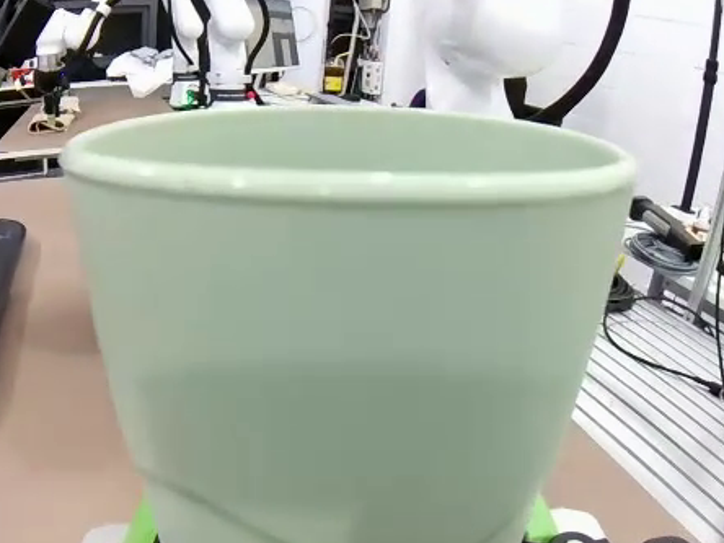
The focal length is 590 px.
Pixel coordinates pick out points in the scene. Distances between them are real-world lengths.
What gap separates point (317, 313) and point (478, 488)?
0.04 meters

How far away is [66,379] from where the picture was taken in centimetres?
29.4

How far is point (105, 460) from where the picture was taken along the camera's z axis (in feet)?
0.79

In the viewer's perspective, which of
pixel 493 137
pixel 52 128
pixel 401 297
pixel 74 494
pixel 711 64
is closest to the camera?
pixel 401 297

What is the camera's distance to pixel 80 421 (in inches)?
10.38

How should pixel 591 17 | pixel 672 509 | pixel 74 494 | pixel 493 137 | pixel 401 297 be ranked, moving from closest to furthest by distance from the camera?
pixel 401 297 → pixel 493 137 → pixel 74 494 → pixel 672 509 → pixel 591 17

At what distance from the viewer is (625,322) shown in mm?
771

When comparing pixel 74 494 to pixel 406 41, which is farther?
pixel 406 41

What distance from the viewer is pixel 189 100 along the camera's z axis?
7.172ft

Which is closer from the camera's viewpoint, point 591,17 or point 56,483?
point 56,483

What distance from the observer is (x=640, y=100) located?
2.58 metres

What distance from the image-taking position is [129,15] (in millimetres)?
3759

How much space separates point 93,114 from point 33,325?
1.86 m

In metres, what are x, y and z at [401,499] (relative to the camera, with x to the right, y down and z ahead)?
(0.005, 0.028, 0.070)

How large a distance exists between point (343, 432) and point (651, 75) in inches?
116.82

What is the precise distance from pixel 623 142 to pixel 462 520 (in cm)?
301.9

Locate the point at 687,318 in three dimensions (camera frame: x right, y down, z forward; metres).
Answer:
(0.491, 0.065, 0.796)

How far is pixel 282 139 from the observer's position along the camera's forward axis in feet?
0.41

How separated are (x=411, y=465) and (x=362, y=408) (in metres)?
0.01

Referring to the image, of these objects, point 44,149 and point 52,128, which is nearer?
point 44,149

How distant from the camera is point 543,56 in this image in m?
0.59

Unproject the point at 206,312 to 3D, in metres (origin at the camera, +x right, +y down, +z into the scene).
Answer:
(-0.016, 0.004, 0.060)

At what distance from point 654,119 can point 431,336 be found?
291.0cm
